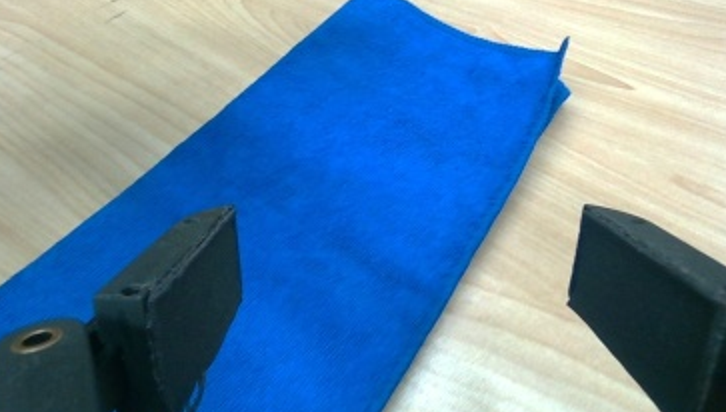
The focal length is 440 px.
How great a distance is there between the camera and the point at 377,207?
0.633ft

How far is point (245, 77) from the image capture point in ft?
0.856

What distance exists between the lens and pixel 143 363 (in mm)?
66

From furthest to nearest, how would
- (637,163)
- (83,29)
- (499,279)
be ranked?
1. (83,29)
2. (637,163)
3. (499,279)

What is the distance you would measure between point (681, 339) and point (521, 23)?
25.5 centimetres

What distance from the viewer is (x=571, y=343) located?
0.161m

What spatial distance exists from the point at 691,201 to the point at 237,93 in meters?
0.239

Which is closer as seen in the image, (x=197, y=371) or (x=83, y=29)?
(x=197, y=371)

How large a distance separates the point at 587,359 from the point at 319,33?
0.712ft

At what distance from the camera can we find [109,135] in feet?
0.786

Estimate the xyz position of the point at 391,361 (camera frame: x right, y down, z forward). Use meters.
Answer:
(0.010, 0.056, 0.156)

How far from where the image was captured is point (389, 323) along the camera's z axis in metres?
0.163

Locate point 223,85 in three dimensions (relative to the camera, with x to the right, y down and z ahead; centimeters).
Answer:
(-8.3, -7.2, 25.8)

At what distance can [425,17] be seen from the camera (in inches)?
9.94

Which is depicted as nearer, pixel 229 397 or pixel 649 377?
pixel 649 377

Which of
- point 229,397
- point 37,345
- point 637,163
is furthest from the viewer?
point 637,163

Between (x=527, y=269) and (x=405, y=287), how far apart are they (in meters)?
0.052

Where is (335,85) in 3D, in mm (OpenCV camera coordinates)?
(-15, -66, 237)

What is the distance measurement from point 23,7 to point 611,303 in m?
0.420

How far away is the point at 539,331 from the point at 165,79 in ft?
0.810

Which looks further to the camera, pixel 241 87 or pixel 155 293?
pixel 241 87

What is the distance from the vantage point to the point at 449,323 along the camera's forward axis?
16.8 centimetres

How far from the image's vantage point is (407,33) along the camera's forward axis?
0.253 metres
